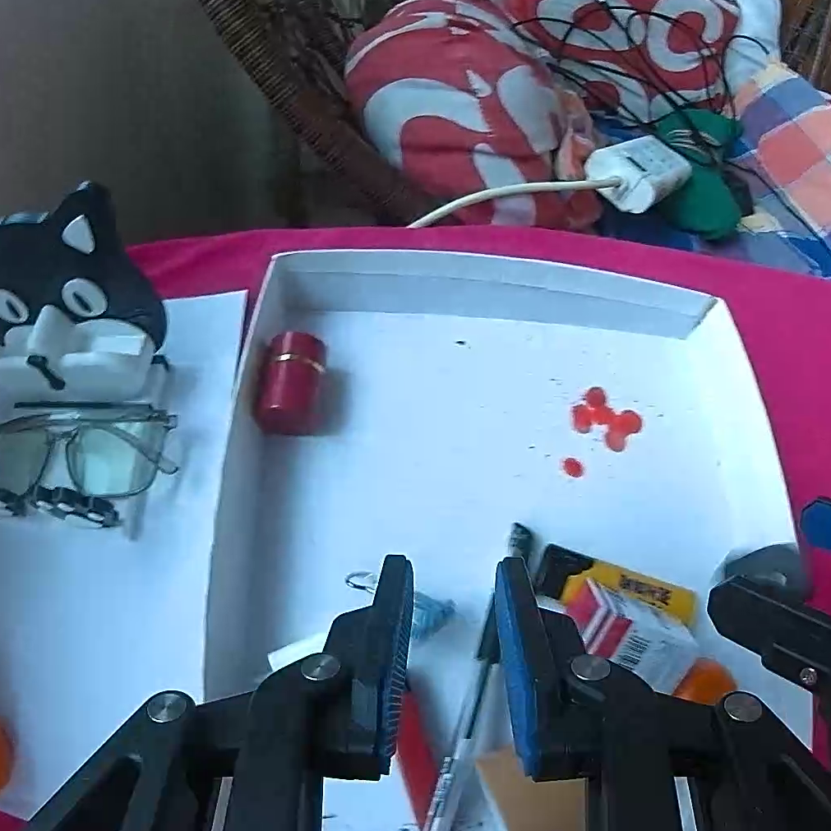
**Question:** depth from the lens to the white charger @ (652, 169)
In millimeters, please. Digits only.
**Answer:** 327

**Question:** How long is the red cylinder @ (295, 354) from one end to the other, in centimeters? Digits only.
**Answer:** 4.8

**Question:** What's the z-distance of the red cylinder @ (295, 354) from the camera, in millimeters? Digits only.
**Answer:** 221

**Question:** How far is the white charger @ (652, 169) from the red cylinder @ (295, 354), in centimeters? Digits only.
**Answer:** 30.5

